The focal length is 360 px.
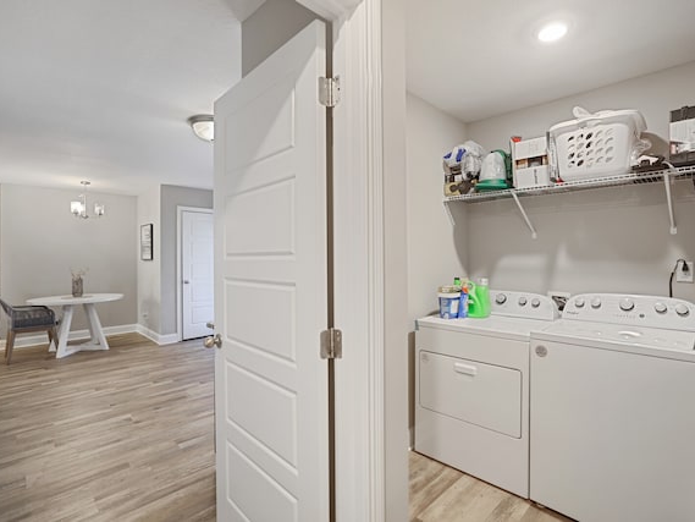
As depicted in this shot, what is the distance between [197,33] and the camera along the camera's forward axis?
1788 mm

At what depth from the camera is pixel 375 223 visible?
102 cm

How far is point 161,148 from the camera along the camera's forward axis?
3609mm

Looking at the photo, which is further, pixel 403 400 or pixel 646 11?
pixel 646 11

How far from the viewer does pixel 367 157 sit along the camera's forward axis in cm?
102

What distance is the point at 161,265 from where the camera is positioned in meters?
5.32

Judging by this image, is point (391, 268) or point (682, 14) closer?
point (391, 268)

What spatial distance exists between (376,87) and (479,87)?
5.01ft

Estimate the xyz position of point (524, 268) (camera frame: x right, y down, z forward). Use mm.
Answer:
(1249, 51, 2466)

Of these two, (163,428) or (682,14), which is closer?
(682,14)

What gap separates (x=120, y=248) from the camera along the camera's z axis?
19.9ft

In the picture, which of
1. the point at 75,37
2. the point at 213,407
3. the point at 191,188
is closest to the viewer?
the point at 75,37

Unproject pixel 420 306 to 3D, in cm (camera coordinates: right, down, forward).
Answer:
(50, 30, 239)

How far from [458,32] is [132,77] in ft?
6.19

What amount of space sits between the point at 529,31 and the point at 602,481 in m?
2.10

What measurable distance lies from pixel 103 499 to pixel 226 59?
8.01 feet

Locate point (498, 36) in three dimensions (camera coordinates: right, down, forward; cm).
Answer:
(73, -108, 170)

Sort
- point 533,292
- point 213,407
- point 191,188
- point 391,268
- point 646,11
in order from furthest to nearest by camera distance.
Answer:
point 191,188 → point 213,407 → point 533,292 → point 646,11 → point 391,268

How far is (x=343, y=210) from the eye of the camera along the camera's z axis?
1060 mm

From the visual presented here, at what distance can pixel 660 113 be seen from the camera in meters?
1.95

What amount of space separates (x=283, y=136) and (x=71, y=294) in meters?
5.93

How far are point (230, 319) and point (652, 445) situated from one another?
1.85 metres

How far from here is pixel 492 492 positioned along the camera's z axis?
1.89 meters
